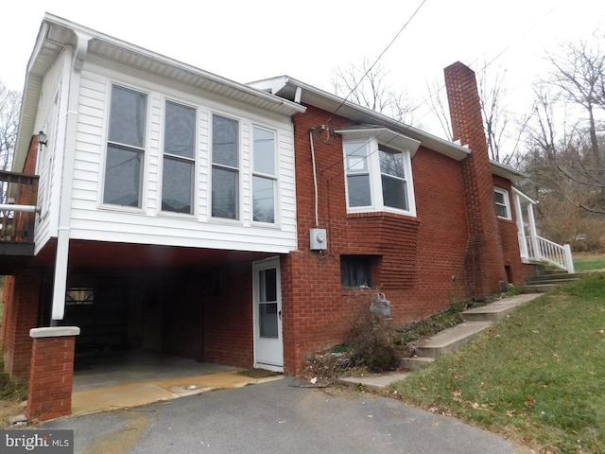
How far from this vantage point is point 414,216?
378 inches

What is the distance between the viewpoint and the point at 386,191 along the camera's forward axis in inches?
364

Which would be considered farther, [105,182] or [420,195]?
[420,195]

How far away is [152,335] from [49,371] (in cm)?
866

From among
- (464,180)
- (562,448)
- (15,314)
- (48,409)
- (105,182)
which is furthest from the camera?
(464,180)

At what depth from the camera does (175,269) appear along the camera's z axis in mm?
10484

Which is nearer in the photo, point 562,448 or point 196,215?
point 562,448

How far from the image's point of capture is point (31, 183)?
7.25m

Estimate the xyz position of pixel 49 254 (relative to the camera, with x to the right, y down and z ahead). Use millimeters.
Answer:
(-4308, 475, 6988)

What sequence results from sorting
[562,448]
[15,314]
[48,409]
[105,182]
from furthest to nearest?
[15,314]
[105,182]
[48,409]
[562,448]

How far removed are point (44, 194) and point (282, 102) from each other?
14.3 feet

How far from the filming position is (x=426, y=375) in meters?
6.17

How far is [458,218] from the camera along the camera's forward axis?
453 inches

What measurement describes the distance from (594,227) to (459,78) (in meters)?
14.0

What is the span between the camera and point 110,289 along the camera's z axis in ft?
44.9

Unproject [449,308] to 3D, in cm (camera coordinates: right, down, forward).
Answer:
(366, 203, 1020)

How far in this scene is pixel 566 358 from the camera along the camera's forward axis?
584cm

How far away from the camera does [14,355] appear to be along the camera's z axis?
8.45 metres

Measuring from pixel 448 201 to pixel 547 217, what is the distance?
14.1 m

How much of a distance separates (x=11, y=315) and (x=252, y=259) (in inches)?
244

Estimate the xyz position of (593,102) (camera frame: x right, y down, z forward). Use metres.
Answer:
(6.46, -2.76, 9.12)

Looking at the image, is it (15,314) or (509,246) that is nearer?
(15,314)

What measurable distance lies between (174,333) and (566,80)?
12006 mm
